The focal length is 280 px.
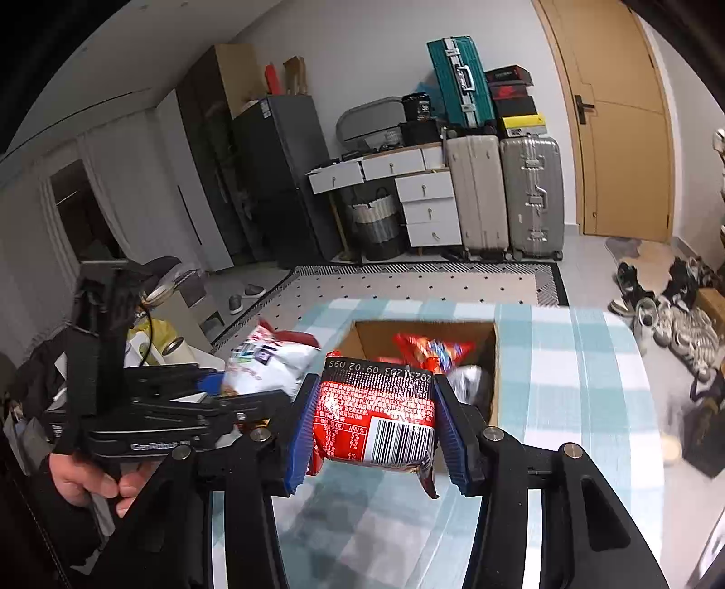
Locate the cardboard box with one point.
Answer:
(494, 363)

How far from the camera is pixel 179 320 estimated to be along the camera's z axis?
4.114 ft

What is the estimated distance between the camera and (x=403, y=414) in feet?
0.350

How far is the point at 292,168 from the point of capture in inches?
81.99

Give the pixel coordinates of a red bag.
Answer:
[431,351]

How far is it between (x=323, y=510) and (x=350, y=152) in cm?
248.7

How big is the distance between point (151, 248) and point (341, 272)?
8.521ft

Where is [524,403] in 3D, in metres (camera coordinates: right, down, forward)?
(0.215, 0.129, 0.347)

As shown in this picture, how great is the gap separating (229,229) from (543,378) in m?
3.359

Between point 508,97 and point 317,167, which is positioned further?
point 317,167

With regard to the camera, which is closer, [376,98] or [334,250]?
[376,98]

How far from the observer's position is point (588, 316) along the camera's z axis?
0.443m

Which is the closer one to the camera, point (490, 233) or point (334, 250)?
point (490, 233)

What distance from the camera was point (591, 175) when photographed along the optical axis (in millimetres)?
1643

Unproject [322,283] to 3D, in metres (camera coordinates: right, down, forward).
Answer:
(-0.437, -0.254, 2.287)

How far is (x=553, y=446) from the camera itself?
0.277 metres

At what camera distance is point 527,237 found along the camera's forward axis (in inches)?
69.39

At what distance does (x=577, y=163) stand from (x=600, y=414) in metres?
2.442

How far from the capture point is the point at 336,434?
0.340 feet
